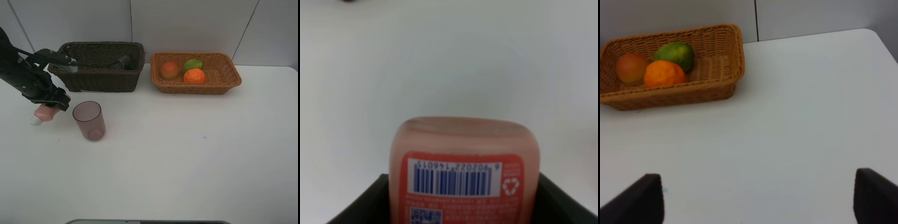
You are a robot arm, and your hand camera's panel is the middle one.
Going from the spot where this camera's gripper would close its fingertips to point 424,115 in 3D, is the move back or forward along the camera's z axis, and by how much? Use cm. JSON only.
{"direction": "forward", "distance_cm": 5.1}

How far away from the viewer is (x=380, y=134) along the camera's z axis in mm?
178

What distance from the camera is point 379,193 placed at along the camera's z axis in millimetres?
101

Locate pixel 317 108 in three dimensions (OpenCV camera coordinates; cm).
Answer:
(-8.4, -0.3, 17.9)

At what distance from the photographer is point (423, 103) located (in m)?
0.17

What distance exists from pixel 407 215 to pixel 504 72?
10.6 centimetres

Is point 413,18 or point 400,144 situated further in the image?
point 413,18

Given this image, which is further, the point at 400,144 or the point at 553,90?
the point at 553,90

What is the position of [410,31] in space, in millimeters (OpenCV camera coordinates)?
(-25, -49, 169)

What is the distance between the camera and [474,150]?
8.4 cm

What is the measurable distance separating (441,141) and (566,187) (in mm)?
119

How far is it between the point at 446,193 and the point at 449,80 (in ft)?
0.31

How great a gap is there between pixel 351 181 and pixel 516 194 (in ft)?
0.41

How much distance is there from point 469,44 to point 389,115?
0.07 meters

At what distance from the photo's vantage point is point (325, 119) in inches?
7.06

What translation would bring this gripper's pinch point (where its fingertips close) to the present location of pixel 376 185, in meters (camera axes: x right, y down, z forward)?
(-0.032, -0.003, -0.016)

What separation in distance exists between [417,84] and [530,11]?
0.256ft

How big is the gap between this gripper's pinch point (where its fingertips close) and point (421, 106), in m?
0.07

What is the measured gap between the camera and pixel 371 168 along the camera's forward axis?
18.1cm

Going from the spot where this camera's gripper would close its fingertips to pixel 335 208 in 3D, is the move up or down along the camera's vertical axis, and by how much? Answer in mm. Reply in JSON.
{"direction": "down", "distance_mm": 31}

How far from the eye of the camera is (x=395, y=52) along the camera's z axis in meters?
0.17

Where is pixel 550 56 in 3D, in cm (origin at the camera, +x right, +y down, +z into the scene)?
(5.7, -3.3, 16.5)

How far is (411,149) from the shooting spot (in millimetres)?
86

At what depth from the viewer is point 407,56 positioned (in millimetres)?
171

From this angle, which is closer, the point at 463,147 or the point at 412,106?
the point at 463,147
